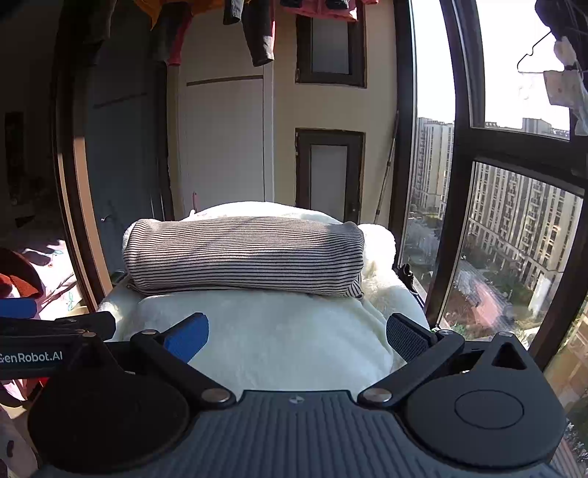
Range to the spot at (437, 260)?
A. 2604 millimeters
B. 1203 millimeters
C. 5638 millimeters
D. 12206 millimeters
B.
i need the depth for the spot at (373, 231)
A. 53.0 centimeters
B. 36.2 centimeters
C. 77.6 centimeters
A.
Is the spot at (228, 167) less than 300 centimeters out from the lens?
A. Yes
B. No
A.
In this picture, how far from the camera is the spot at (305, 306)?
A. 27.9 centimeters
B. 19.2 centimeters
A.
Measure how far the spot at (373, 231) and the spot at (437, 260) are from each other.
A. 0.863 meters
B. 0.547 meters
A.
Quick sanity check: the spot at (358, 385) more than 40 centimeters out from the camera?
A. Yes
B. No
B.
